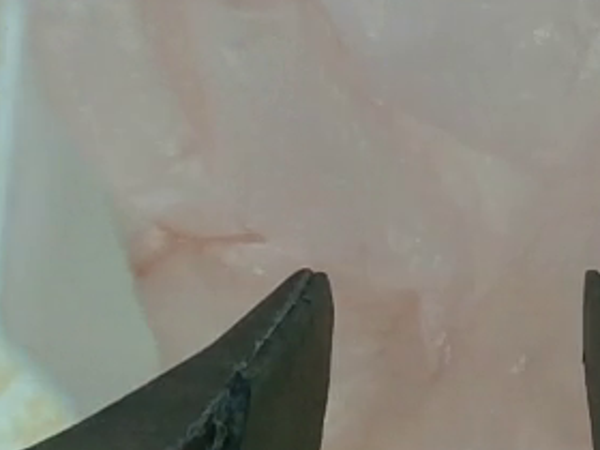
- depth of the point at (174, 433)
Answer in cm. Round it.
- I'd say 9 centimetres.
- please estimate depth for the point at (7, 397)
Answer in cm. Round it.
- It's 45 centimetres away.
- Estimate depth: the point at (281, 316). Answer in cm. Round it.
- The point at (281, 316) sits about 13 centimetres away.
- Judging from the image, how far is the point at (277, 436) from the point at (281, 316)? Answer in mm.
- 22 millimetres or so.
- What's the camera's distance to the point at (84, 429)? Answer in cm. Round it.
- About 9 centimetres from the camera.
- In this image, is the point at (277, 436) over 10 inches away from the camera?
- no
